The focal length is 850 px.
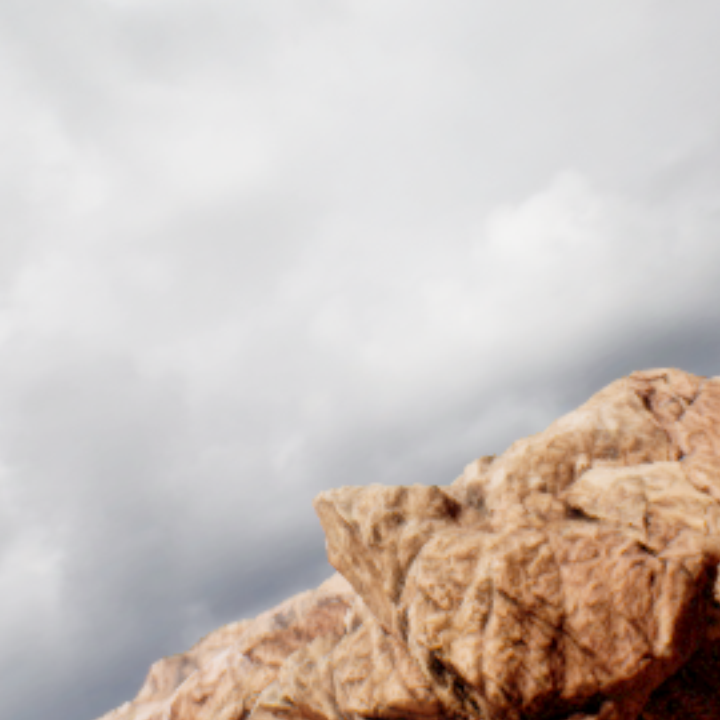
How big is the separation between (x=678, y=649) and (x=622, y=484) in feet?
51.4

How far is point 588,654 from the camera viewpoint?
72834mm

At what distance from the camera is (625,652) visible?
72386mm

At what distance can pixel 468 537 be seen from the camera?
8098 cm

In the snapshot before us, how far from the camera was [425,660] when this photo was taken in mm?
77901

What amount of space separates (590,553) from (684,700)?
49.8 ft

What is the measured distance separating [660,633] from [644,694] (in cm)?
517

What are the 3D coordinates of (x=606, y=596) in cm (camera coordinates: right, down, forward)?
(1922, 1730, 7326)

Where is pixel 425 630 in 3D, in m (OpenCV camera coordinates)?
(5.20, 20.84, 76.03)

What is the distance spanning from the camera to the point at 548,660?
2867 inches

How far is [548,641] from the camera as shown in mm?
73148

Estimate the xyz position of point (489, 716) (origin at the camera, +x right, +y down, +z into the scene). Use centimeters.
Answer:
(1020, 2715, 7643)

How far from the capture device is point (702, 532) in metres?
80.6

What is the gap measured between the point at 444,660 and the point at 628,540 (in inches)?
711

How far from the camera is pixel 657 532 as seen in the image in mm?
80132

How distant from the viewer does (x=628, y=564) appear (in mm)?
74392
